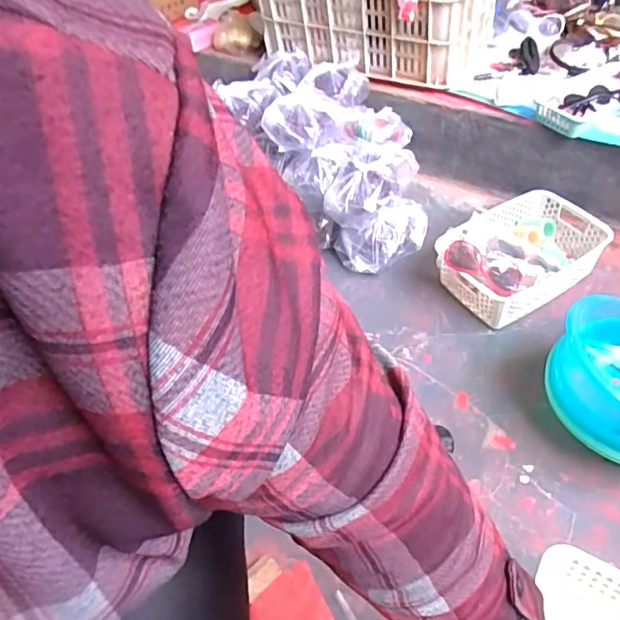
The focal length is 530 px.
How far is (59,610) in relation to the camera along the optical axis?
195 millimetres

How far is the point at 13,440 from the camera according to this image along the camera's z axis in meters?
0.17

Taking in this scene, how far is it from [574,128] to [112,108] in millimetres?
1015

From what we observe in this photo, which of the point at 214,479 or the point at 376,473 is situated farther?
the point at 376,473

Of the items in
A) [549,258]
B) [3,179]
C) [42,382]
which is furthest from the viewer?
[549,258]

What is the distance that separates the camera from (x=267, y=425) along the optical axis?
0.577 feet

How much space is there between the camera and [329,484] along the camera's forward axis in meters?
0.25

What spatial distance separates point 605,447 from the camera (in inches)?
26.76

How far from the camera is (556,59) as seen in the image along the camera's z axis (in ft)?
3.75

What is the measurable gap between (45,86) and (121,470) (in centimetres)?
11.5

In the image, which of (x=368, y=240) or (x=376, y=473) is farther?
(x=368, y=240)

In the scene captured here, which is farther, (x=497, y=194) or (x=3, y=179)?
(x=497, y=194)

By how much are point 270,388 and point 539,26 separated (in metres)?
1.40

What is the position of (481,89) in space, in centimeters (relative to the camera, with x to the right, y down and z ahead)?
(40.0, -51.2, 116.8)

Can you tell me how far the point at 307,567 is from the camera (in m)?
0.69

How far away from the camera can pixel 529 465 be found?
735mm

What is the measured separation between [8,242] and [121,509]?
0.346ft

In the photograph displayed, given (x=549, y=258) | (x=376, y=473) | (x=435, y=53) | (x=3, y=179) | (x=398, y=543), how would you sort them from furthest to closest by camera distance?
1. (x=435, y=53)
2. (x=549, y=258)
3. (x=398, y=543)
4. (x=376, y=473)
5. (x=3, y=179)

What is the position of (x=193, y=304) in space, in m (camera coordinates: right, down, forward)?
(-0.029, -0.002, 0.139)

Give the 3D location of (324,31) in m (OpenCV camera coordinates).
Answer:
(0.037, -0.647, 1.194)

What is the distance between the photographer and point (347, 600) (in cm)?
65.3

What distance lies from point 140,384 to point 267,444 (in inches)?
2.19

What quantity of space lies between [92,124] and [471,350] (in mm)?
836
